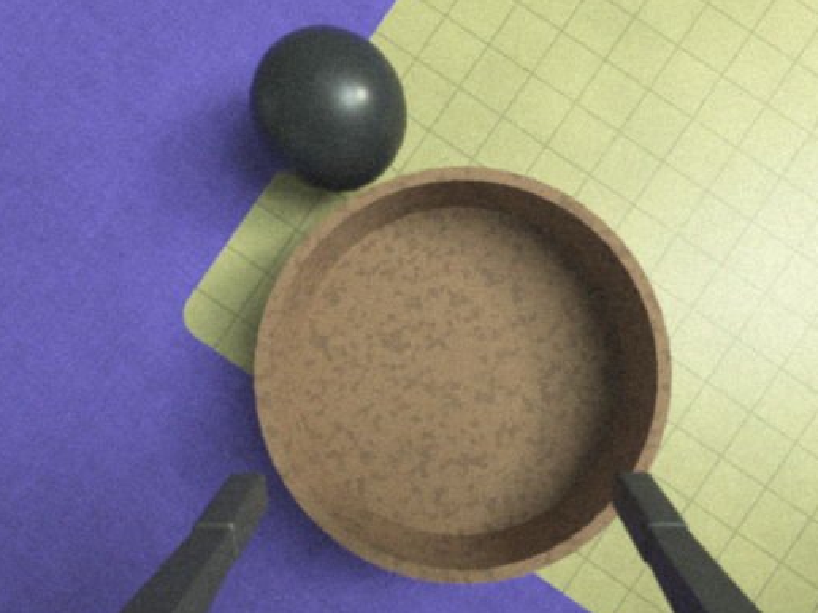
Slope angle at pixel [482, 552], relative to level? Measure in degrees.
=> 87 degrees
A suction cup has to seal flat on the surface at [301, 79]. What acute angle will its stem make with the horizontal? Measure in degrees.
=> 82 degrees
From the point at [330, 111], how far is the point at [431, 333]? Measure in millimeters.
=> 91 mm
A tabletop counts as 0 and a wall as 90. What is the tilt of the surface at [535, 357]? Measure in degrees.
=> 0 degrees
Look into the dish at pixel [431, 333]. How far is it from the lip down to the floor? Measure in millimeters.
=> 31 mm
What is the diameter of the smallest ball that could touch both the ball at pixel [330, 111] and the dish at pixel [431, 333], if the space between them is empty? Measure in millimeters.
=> 5 mm
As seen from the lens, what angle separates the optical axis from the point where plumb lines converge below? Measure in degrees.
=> 6 degrees
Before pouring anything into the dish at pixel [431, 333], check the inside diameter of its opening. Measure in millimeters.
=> 136 mm
